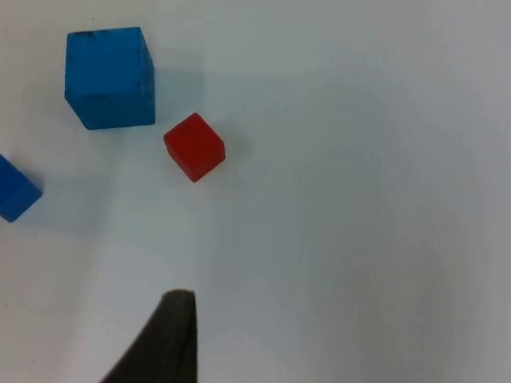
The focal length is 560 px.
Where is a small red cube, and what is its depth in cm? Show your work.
Location: (194, 146)
Edges: (177, 124), (213, 169)
Apparent size = sqrt((213 - 177)^2 + (169 - 124)^2) = 58 px
Actual size: about 3.8 cm
Distance from the camera = focal length * actual size / apparent size = 560 * 3.8 / 58 = 36.7 cm
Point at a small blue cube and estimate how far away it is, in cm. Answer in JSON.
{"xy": [5, 186], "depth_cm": 36.4}
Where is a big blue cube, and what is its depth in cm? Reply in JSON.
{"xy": [110, 77], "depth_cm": 35.9}
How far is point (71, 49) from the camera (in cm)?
37.0
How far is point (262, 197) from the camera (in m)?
0.374
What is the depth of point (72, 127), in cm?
40.7
